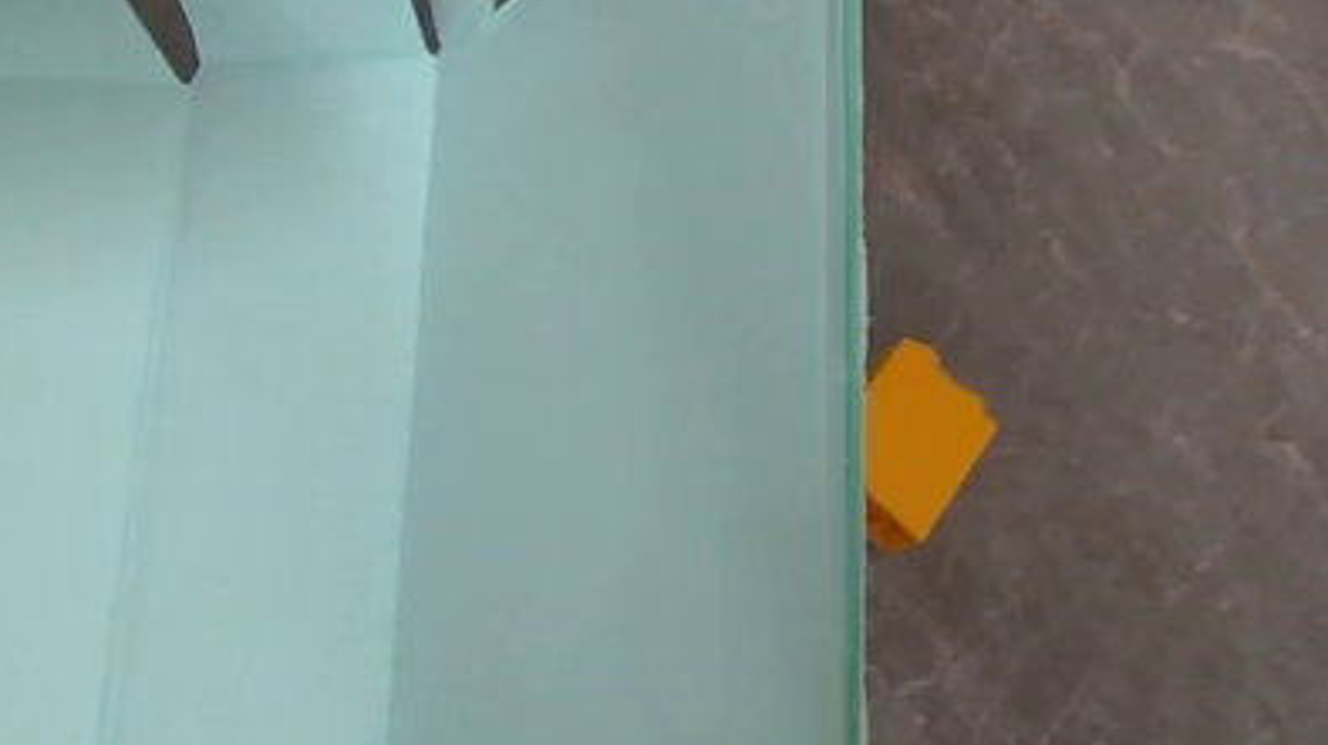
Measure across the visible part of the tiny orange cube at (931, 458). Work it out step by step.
Real span ≈ 4.5 cm
Endpoints: (931, 348), (931, 534)
Apparent span = 534 - 348 = 186 px
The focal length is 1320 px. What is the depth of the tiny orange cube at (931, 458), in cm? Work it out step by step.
Depth = focal length × real span / apparent span = 1320 × 4.5 / 186 = 31.9 cm
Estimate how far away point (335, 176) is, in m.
0.196
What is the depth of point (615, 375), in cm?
13.5
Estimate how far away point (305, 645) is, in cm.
17.7
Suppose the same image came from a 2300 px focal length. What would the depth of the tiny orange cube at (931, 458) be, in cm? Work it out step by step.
Depth = focal length × real span / apparent span = 2300 × 4.5 / 186 = 55.6 cm
